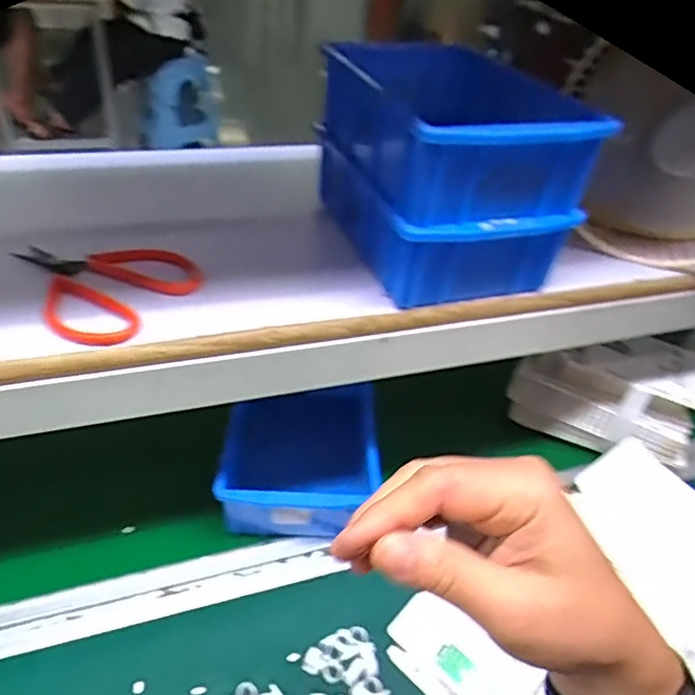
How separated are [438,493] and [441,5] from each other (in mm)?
1009

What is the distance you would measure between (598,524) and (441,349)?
0.980 feet

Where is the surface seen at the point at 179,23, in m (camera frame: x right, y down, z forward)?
(-0.678, -1.308, 2.381)

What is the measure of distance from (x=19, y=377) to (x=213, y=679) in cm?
24.9

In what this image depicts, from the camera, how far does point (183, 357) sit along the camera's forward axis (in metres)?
0.365

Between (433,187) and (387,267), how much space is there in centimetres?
7.5

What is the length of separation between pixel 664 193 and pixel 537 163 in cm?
19.1

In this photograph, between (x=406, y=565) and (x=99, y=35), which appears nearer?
(x=406, y=565)

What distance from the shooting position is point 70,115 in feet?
8.294

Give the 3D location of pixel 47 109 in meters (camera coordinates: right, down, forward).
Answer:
(-1.200, -0.953, 2.360)

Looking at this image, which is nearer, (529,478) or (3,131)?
(529,478)

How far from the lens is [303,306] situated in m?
0.475

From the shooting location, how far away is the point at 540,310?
42.9 cm

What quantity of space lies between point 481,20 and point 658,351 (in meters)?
0.640

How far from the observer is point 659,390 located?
22.64 inches

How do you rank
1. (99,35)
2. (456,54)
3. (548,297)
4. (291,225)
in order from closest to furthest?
1. (548,297)
2. (456,54)
3. (291,225)
4. (99,35)

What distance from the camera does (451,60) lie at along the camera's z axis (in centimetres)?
46.6

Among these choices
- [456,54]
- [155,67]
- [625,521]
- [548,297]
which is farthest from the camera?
[155,67]

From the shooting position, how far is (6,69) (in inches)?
94.63

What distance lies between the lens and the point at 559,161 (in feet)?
1.183

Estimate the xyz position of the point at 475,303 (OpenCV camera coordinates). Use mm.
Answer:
(90, -31, 412)

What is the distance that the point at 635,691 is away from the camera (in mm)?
234

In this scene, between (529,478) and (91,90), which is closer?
(529,478)
